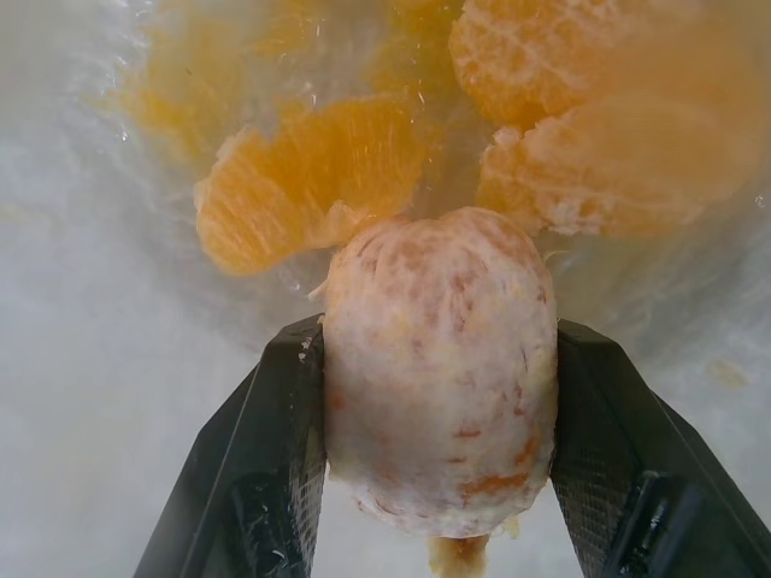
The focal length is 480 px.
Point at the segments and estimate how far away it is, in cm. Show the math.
Pixel: (317, 181)
Opposite edges: (196, 221), (419, 144)
Span in pixels = √((419 − 196)² + (221 − 144)²) = 236 px
Real span ≈ 4.2 cm
Depth = focal length × real span / span in pixels = 480 × 4.2 / 236 = 8.5 cm
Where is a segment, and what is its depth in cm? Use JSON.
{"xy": [441, 367], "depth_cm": 6.8}
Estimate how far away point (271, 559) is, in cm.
6.3
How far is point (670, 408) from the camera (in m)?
0.070
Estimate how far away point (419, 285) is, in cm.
6.9
